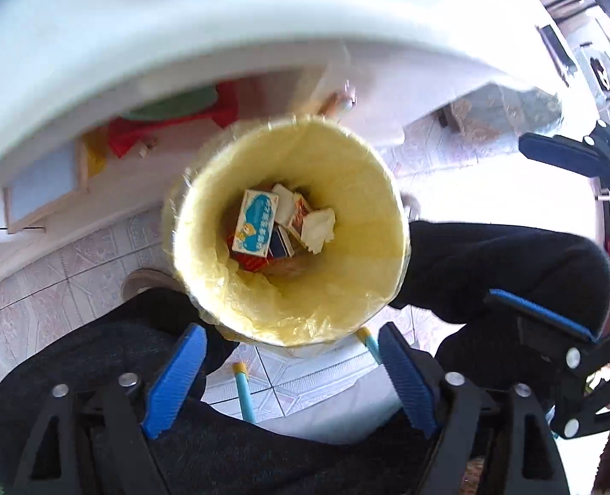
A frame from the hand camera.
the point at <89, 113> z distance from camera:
75 mm
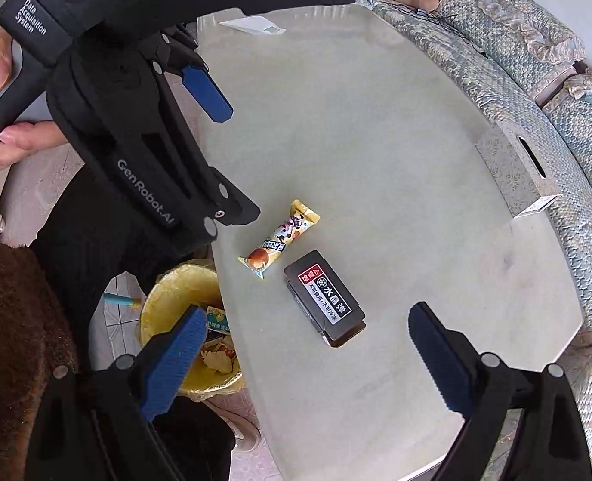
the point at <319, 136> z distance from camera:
417 mm
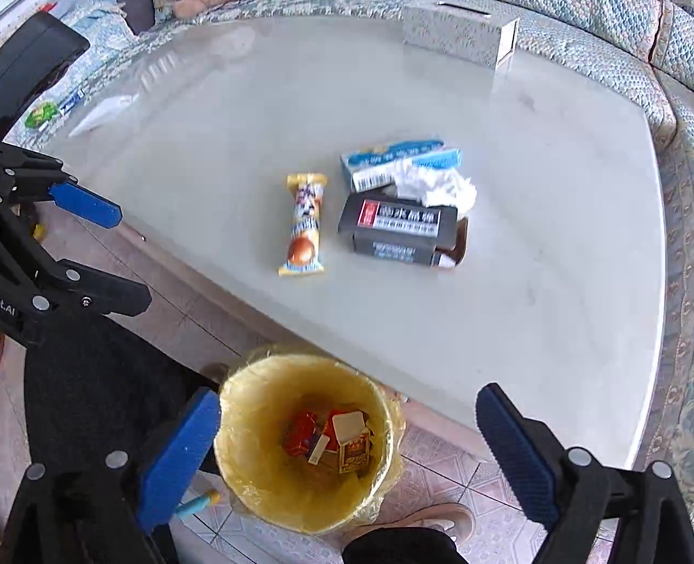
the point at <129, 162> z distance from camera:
440 mm
